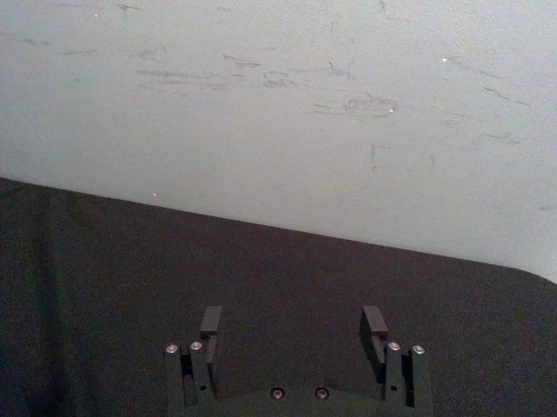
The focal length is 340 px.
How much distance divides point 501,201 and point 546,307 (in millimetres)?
112

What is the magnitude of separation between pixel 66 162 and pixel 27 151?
0.179ft

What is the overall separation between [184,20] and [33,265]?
272 mm

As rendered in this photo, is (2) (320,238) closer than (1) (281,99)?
No

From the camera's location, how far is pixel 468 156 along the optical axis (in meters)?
0.347

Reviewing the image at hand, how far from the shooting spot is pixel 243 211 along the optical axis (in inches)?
16.57

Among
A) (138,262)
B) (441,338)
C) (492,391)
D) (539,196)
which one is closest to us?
(492,391)

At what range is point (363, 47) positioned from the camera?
0.319 m

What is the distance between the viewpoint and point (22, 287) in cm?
28.3

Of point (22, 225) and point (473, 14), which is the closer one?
point (473, 14)

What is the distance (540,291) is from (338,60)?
316 mm

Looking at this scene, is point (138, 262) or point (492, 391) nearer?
point (492, 391)

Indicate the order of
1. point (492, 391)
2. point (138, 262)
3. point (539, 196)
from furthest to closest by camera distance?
point (539, 196)
point (138, 262)
point (492, 391)

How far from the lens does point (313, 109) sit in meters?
0.352

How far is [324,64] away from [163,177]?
22.9 centimetres

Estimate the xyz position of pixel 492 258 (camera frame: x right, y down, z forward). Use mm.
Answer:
(249, 57, 392)

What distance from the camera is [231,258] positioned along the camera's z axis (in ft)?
1.138

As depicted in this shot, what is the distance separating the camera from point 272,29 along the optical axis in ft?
1.068

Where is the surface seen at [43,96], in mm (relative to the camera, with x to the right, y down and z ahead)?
(-274, -132, 399)

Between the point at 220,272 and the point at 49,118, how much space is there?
0.956 feet

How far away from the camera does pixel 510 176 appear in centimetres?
34.8

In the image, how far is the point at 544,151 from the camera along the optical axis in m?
0.332

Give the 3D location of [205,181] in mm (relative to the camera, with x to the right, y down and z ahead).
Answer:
(-85, -33, 411)
